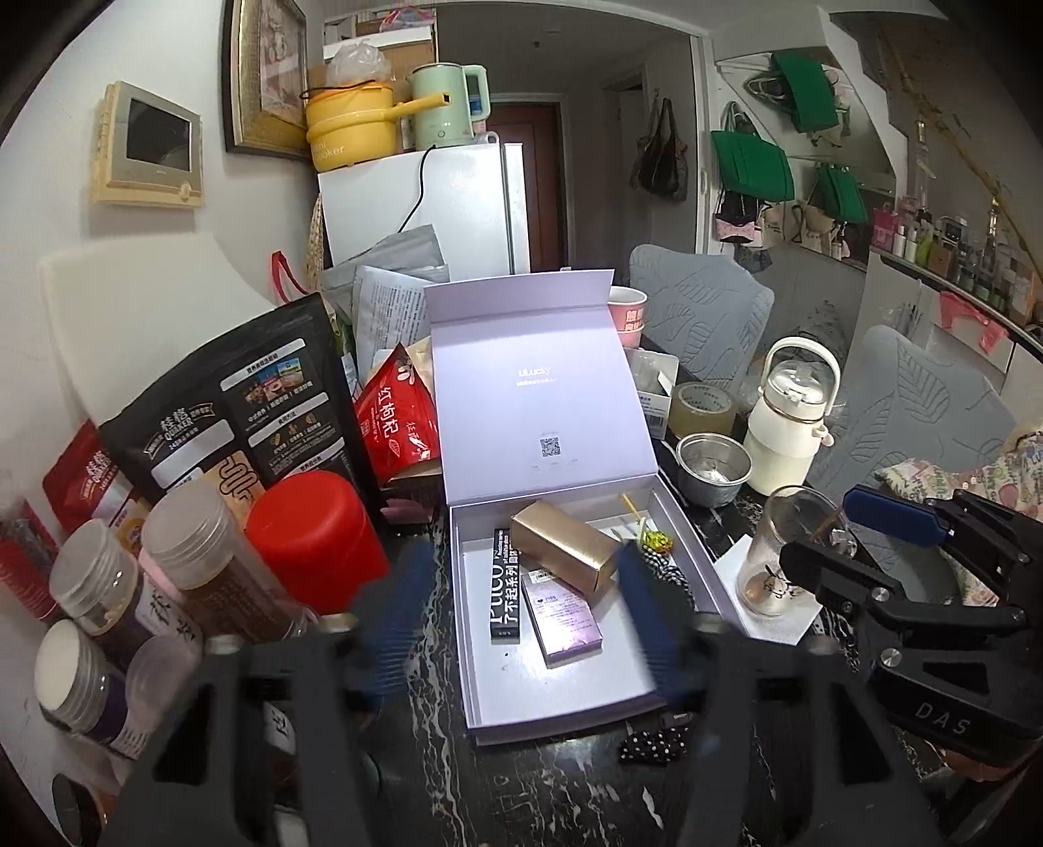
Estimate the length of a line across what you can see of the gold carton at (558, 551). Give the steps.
Real size ~ 5.3 cm
Endpoints: (547, 569), (579, 521)
Apparent size = sqrt((579 - 547)**2 + (569 - 521)**2) = 58 px
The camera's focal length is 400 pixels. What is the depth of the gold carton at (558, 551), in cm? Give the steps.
Distance from the camera = focal length * real size / apparent size = 400 * 5.3 / 58 = 36.6 cm
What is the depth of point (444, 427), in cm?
40.8
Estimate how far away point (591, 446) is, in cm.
40.7
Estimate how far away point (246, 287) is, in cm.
44.5
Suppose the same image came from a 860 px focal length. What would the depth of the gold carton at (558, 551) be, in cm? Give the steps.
Distance from the camera = focal length * real size / apparent size = 860 * 5.3 / 58 = 78.6 cm
